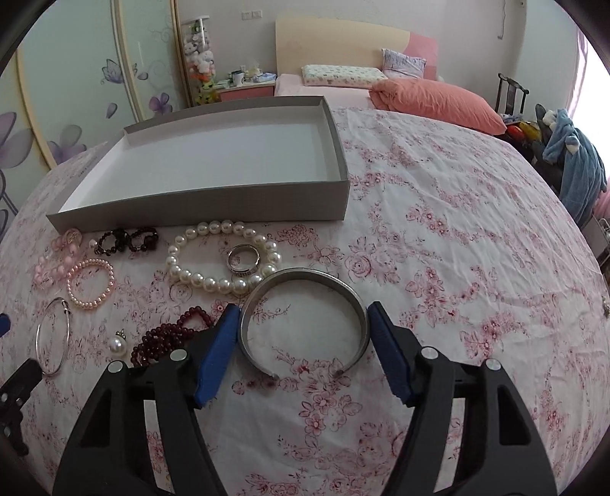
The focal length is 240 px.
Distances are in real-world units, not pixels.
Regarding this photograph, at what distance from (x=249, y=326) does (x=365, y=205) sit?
121mm

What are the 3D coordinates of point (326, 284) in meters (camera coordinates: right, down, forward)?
(0.013, 0.021, 0.133)

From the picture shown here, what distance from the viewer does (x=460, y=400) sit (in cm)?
8.5

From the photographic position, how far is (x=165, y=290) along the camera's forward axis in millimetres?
131

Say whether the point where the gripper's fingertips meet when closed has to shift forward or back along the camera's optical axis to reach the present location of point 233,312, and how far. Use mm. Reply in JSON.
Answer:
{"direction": "back", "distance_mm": 21}

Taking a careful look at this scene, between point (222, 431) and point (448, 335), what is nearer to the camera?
point (222, 431)

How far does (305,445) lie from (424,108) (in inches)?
46.37

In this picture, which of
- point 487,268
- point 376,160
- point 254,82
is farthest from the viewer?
point 254,82

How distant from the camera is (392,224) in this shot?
0.164m

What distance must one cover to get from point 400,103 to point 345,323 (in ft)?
3.550

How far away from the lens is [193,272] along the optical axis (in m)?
0.139

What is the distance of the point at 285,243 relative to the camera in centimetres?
15.3

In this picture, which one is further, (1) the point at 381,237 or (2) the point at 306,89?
(2) the point at 306,89

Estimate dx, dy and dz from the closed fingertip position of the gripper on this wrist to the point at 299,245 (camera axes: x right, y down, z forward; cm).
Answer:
(-0.4, -3.8, 2.3)

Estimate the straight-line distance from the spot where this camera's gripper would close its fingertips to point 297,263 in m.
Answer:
0.031

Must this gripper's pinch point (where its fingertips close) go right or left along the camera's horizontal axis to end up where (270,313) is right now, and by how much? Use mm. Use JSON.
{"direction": "left", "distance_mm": 20}

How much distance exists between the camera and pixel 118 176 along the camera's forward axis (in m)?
0.221

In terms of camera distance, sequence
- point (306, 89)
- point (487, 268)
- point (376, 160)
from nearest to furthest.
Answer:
1. point (487, 268)
2. point (376, 160)
3. point (306, 89)

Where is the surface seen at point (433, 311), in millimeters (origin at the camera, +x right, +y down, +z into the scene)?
(76, 37, 121)

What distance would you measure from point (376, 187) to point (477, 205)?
0.355 feet

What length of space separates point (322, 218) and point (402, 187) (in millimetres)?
86

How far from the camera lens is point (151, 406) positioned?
8.5 centimetres

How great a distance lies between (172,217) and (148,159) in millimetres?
160

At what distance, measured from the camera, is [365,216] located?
0.168m

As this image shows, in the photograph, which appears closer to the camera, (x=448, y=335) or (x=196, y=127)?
(x=448, y=335)

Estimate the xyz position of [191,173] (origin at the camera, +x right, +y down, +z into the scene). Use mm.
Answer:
(-113, -74, 207)

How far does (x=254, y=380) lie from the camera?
0.100 m
